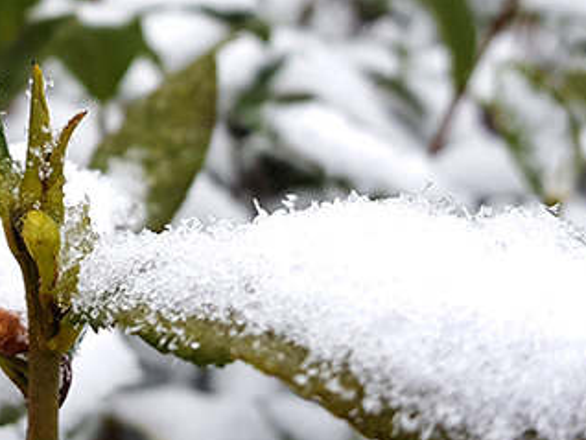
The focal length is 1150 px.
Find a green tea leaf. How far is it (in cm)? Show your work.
Pixel: (166, 137)
Opposite edges: (146, 225), (209, 52)
Apparent size = √((209 - 146)² + (225 - 52)²) = 184 px
Real size ≈ 2.8 cm
Depth = focal length × real size / apparent size = 1150 × 2.8 / 184 = 17.5 cm
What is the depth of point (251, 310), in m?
0.116
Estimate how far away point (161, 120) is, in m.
0.177
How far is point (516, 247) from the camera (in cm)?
11.9
